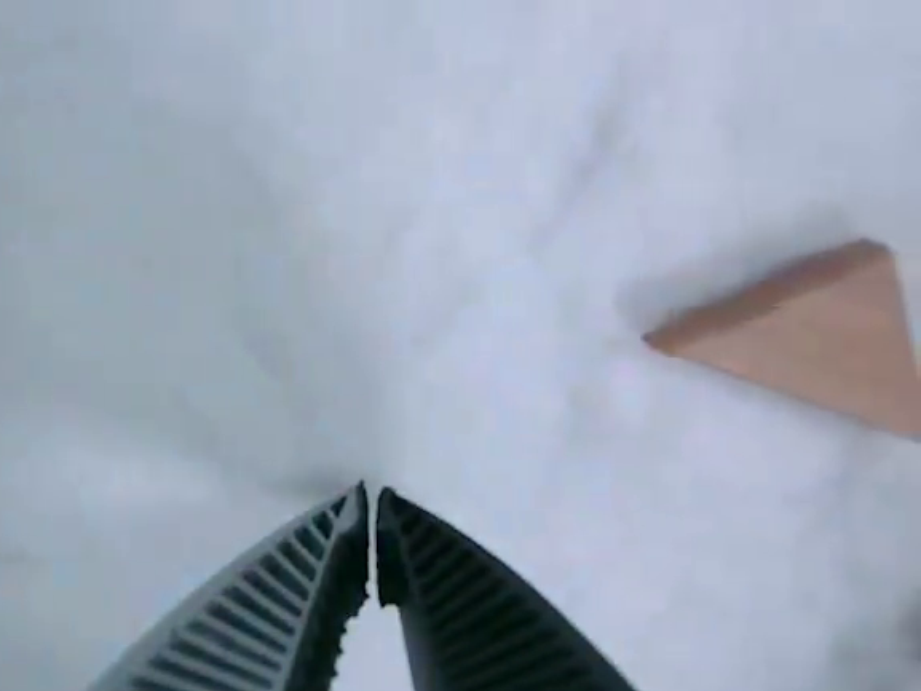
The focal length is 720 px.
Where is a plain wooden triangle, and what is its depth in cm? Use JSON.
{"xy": [826, 335], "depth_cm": 10.5}
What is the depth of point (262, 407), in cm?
11.9
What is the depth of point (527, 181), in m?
0.10
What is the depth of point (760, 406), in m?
0.12
